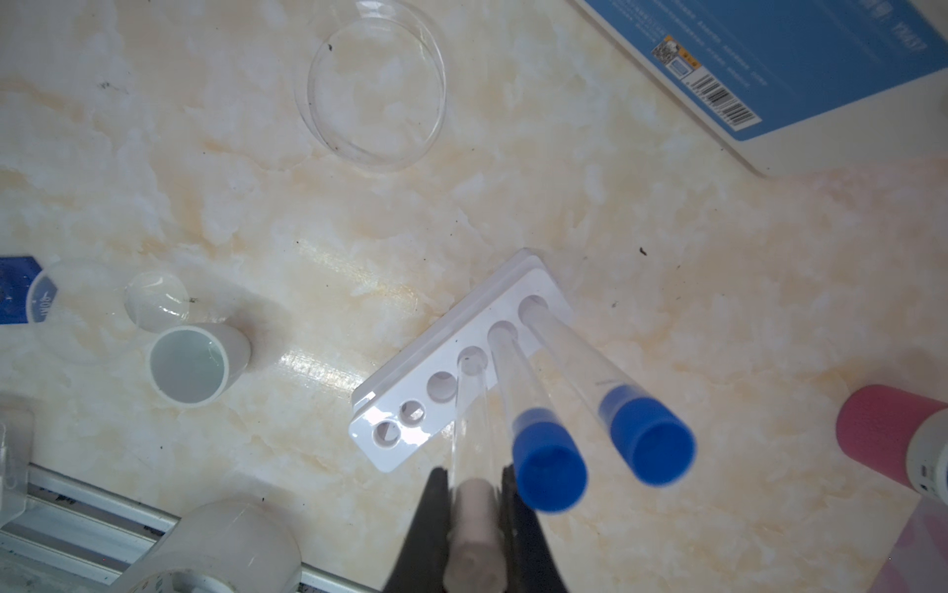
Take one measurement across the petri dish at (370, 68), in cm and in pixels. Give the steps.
Actual span ~ 9.5 cm
Edges: (295, 85), (446, 85)
Span in pixels = 446 - 295 = 151 px
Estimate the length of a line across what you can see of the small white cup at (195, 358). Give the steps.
Actual span ~ 4.7 cm
Edges: (159, 335), (232, 383)
Span in pixels = sqrt((232 - 159)**2 + (383 - 335)**2) = 87 px
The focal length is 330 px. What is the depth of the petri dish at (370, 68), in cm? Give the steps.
Depth = focal length * actual span / span in pixels = 330 * 9.5 / 151 = 20.8 cm
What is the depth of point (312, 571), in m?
0.246
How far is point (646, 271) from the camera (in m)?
0.240
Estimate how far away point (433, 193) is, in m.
0.224
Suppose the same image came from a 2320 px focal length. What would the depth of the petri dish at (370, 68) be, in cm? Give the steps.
Depth = focal length * actual span / span in pixels = 2320 * 9.5 / 151 = 146.0 cm
